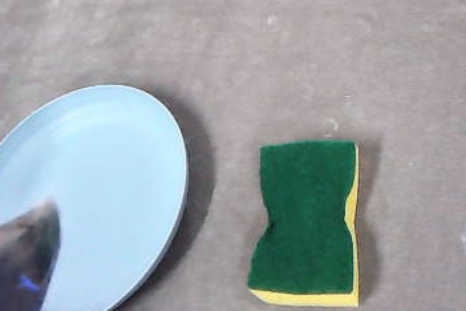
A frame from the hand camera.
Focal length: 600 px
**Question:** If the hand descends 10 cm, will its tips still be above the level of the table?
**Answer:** Yes

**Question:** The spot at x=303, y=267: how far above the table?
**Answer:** About 3.4 cm

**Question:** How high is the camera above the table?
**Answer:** About 37.8 cm

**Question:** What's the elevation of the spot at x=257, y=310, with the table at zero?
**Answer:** About 0.0 cm

